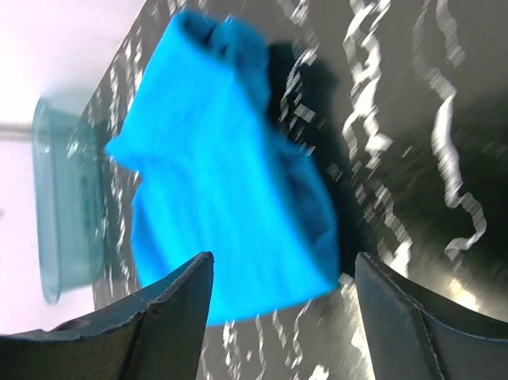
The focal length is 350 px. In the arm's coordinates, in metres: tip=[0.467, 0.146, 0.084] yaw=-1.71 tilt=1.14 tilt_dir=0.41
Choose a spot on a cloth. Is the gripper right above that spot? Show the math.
Cloth: pixel (227, 190)
Where the gripper would land: (376, 251)
Error right in the picture ≈ -0.091 m
Error up in the picture ≈ 0.040 m
Picture right, in the arm's axes = (cos(yaw), sin(yaw)) = (cos(-1.71), sin(-1.71)) = (-0.139, -0.990)
Picture up, in the arm's axes = (-sin(yaw), cos(yaw)) = (0.990, -0.139)
Move = error right · picture right + error up · picture up = -0.091 · (-0.139, -0.990) + 0.040 · (0.990, -0.139) = (0.052, 0.085) m
Goal = tip + move = (0.467, 0.146) + (0.052, 0.085) = (0.519, 0.231) m
Length of the move = √(0.052² + 0.085²) = 0.100 m
Lined up (within 0.02 m)? 0.100 ≥ 0.02, so no
